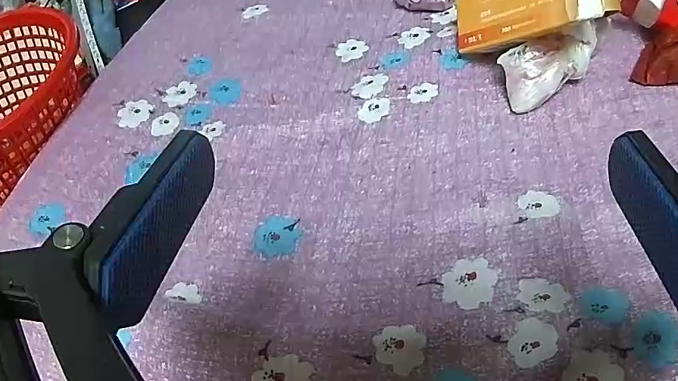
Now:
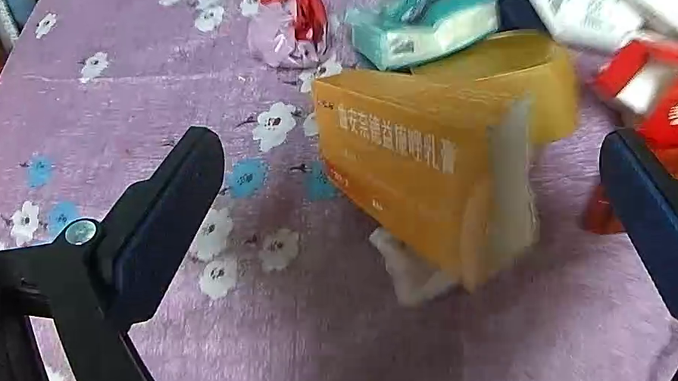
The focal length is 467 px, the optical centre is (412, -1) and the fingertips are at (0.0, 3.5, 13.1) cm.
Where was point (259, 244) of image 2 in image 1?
[407, 91]
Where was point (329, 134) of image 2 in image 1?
[467, 12]
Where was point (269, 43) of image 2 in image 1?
out of view
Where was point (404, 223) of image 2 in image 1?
[528, 19]
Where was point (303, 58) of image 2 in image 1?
out of view
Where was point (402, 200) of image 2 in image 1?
[525, 9]
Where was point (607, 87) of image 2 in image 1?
out of view
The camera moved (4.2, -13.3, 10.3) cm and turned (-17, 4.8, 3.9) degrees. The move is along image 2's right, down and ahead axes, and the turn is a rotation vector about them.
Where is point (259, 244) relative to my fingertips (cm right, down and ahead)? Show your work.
In image 1: (407, 91)
Lens distortion: too large to triangulate
Depth by eye: about 17.5 cm
Right of the camera: about -6.7 cm
Down from the camera: about 10.7 cm
From the fingertips = (right, down, depth) - fingertips = (-6.7, 10.7, 17.5) - (0.0, 3.5, 13.1) = (-6.7, 7.2, 4.4) cm
Between the fingers? no
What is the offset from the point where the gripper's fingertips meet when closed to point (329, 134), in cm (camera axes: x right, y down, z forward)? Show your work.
In image 1: (467, 12)
Lens distortion: small
Corrected for the turn = (467, 12) rotated by (17, -4.8, -3.9) degrees = (425, -132)
Parallax in y = -132 - 134 = -266 px
Pixels from centre = -132 - (-1) = -131 px
Depth = (focal length * move down - pixels from centre * move ahead) / parallax = (467 * (-13.3) - (-131) * 10.3) / (-266) = (-6211.1 - (-1349.3)) / (-266) = -4861.8 / (-266) = 18.3 cm
Right of the camera: about -3.4 cm
Down from the camera: about 5.5 cm
From the fingertips = (right, down, depth) - fingertips = (-3.4, 5.5, 18.3) - (0.0, 3.5, 13.1) = (-3.4, 2.0, 5.2) cm
Between the fingers? no
